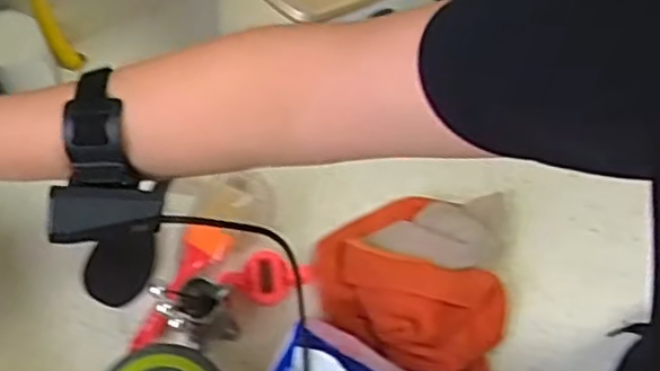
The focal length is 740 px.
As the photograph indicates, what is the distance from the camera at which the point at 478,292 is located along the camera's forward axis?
706 mm

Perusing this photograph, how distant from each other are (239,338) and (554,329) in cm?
29.6

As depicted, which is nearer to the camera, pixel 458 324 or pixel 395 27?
pixel 395 27

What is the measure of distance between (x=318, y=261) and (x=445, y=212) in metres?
0.129

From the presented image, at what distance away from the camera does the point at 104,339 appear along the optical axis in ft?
2.351

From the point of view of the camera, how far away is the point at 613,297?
75.2 centimetres

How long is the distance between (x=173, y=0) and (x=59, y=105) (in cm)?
46.6

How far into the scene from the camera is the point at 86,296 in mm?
724

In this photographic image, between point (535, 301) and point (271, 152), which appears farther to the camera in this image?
point (535, 301)

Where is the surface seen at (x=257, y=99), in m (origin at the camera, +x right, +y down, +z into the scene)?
(-0.042, -0.050, 0.427)

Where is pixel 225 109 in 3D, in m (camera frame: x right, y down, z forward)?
(-0.062, -0.045, 0.434)

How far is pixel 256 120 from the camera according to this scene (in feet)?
1.431

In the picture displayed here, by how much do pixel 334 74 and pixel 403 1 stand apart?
290mm

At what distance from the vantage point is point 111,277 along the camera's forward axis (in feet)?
2.386

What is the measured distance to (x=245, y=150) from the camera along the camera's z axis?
454mm

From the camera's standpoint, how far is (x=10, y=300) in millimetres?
705

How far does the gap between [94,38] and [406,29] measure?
58.1 centimetres

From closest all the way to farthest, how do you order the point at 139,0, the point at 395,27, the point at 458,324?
the point at 395,27 → the point at 458,324 → the point at 139,0

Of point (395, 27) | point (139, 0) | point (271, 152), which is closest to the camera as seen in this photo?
point (395, 27)

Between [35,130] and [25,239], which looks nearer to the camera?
[35,130]

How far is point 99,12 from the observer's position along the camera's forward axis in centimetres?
84.1

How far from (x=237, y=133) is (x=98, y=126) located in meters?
0.084

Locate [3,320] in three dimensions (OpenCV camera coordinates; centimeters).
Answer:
(-31.7, 13.3, 69.9)
